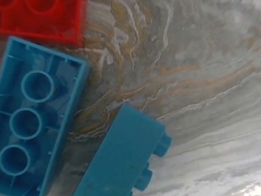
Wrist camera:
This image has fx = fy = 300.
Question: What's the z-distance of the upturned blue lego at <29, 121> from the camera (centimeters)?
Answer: Maybe 12.6 cm.

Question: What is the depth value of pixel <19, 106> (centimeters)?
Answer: I'd estimate 13.6 cm.

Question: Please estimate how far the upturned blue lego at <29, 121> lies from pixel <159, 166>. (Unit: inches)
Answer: 2.6 in

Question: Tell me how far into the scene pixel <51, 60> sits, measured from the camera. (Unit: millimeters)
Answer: About 128 mm.

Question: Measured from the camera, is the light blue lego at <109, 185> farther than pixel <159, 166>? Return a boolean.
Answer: False

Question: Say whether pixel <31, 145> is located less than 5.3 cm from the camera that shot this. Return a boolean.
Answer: False

